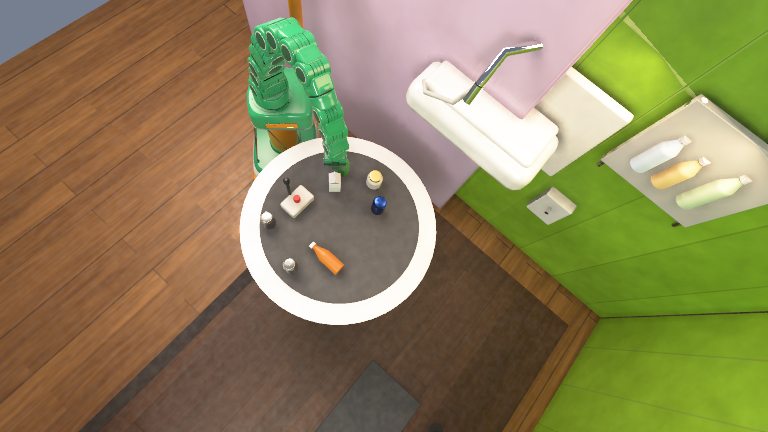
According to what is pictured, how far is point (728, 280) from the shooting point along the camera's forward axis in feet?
5.377

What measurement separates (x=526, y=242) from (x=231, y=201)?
2039mm

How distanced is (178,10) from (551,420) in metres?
3.919

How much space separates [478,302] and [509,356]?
394 mm

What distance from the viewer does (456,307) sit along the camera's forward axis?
2.480 metres

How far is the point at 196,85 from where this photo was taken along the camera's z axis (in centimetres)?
269.4

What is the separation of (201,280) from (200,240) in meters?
0.260

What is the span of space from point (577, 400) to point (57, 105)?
386.7 cm

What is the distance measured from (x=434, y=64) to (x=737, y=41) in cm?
97.7

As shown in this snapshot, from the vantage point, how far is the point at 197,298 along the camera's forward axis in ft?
7.476

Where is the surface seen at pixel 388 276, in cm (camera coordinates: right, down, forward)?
(2.1, 28.3, 172.1)

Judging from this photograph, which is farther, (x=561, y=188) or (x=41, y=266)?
(x=41, y=266)

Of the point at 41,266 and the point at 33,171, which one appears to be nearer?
the point at 41,266

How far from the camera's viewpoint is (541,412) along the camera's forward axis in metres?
2.369

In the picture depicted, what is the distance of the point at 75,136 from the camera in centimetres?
246.3

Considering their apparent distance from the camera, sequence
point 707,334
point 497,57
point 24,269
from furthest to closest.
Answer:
point 24,269 → point 707,334 → point 497,57

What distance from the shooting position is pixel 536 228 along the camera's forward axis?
235.0 centimetres

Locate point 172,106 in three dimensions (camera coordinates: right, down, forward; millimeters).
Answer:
(-1507, -780, 2620)

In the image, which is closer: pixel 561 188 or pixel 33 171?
pixel 561 188

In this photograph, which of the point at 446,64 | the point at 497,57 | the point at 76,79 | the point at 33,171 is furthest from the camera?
the point at 76,79

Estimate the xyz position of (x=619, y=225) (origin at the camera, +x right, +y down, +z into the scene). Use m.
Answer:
(1.180, 0.048, 1.844)

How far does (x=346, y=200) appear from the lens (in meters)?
1.801

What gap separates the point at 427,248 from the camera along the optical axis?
5.885ft
